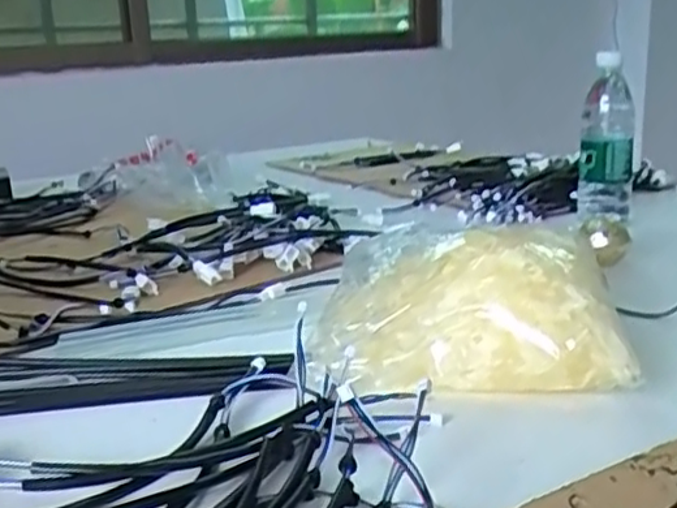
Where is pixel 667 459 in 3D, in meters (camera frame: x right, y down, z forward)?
(0.201, 0.125, 0.475)

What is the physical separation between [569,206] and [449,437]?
739 mm

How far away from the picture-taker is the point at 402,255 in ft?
2.174

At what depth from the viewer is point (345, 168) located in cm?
168.0

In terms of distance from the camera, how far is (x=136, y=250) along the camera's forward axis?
3.189ft

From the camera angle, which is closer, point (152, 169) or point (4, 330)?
point (4, 330)

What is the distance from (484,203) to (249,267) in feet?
1.397

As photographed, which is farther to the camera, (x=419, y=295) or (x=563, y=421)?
(x=419, y=295)

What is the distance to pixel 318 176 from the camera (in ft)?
5.433

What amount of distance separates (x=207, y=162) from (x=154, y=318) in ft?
2.144

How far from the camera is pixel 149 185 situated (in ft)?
4.419

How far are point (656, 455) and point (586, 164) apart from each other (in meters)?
0.632

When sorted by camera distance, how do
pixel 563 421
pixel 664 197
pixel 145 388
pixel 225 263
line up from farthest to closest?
pixel 664 197, pixel 225 263, pixel 145 388, pixel 563 421

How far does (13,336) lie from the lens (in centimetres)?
71.3

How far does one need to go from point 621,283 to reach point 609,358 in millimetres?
287

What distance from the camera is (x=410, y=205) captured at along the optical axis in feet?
4.118

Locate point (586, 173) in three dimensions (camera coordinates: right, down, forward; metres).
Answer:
(0.338, -0.109, 1.056)

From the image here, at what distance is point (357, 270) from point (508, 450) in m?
0.328

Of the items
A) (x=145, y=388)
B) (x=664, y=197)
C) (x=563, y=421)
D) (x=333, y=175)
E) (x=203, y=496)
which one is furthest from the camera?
(x=333, y=175)

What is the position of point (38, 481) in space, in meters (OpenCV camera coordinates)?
(-0.184, 0.139, 0.462)

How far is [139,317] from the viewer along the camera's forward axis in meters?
0.713

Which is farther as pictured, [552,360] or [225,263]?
[225,263]

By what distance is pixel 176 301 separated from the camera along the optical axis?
31.50 inches
